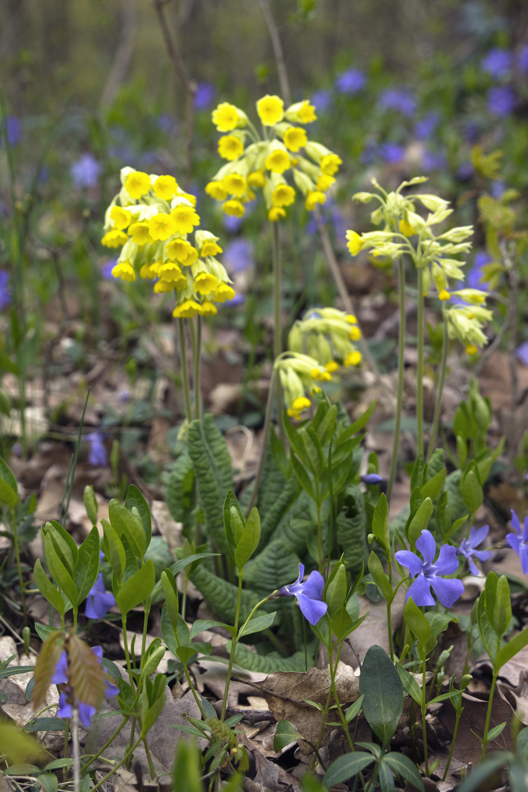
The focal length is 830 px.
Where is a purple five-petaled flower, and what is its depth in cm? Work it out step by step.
Position in the image: (66, 693)
Endpoints: (65, 651), (83, 725)
Size in pixels = √((83 − 65)² + (725 − 651)²) = 76 px
Real size ≈ 3.0 cm
Depth = focal length × real size ÷ size in pixels = 830 × 3.0 ÷ 76 = 32.8 cm
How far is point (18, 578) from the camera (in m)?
0.428
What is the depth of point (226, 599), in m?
0.400
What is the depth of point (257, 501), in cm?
45.8
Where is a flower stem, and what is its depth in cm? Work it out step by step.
Position in the image: (402, 378)
Endpoints: (389, 503), (402, 256)
Size in pixels = √((402 − 389)² + (503 − 256)²) = 247 px
Real size ≈ 12.4 cm
Depth = focal length × real size ÷ size in pixels = 830 × 12.4 ÷ 247 = 41.7 cm
